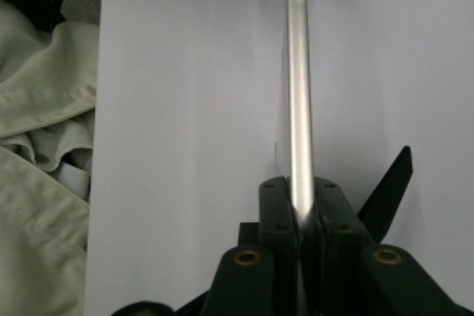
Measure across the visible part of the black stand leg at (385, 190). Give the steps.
Actual span ≈ 2.0 cm
Edges: (377, 186), (401, 199)
Span in pixels = sqrt((401 - 377)^2 + (199 - 186)^2) = 27 px
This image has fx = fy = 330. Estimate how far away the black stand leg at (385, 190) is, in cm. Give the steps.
Distance from the camera = focal length * actual span / span in pixels = 330 * 2.0 / 27 = 24.4 cm
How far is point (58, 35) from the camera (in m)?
0.384
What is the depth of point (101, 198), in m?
0.274
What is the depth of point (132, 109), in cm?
28.5
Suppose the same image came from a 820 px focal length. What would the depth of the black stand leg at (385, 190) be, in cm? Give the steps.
Distance from the camera = focal length * actual span / span in pixels = 820 * 2.0 / 27 = 60.7 cm
